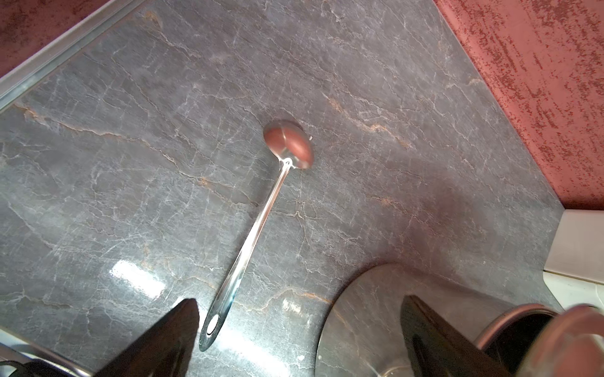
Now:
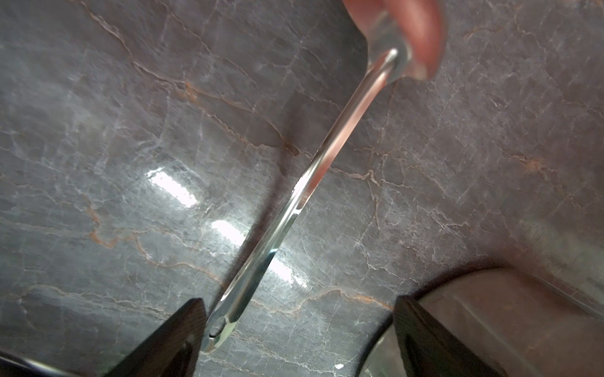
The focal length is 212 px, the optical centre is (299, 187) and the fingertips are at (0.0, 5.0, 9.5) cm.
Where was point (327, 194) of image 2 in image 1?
[276, 226]
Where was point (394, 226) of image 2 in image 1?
[317, 242]
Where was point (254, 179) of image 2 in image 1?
[235, 221]
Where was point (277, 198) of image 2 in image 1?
[248, 231]
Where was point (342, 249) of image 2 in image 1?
[289, 260]
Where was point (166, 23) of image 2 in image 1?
[195, 154]
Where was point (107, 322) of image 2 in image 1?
[139, 327]
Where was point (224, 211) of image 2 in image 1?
[218, 241]
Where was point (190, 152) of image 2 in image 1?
[202, 209]
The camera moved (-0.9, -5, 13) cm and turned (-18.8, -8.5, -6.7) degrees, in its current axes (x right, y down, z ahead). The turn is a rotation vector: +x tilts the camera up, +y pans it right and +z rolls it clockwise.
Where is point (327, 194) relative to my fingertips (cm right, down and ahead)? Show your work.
In image 1: (276, 226)
Lens distortion: small, but non-square pixels can throw off triangulation
Estimated depth ≈ 15.1 cm
Right of the camera = (x - centre x) * depth / focal length = (327 - 299) * 15.1 / 212 = 2.0 cm
Down from the camera = (y - centre y) * depth / focal length = (194 - 187) * 15.1 / 212 = 0.5 cm
From the fingertips = (right, down, depth) - fingertips = (2.0, 0.5, 15.1) - (0.0, 5.0, 9.5) = (2.0, -4.5, 5.6) cm
Between the fingers? no
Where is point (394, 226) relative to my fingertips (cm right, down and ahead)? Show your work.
In image 1: (317, 242)
Lens distortion: small
Without the rotation = (317, 242) rotated by (18.8, 8.5, 6.7) degrees = (346, 175)
Parallax in y = 175 - 226 = -51 px
Pixels from centre = 175 - 187 = -12 px
Depth = (focal length * move down - pixels from centre * move ahead) / parallax = (212 * (-5) - (-12) * 13) / (-51) = (-1060 - (-156)) / (-51) = -904 / (-51) = 17.7 cm
Right of the camera ≈ 8.0 cm
Down from the camera ≈ 3.1 cm
From the fingertips = (right, down, depth) - fingertips = (8.0, 3.1, 17.7) - (0.0, 5.0, 9.5) = (8.0, -1.9, 8.2) cm
Between the fingers? no
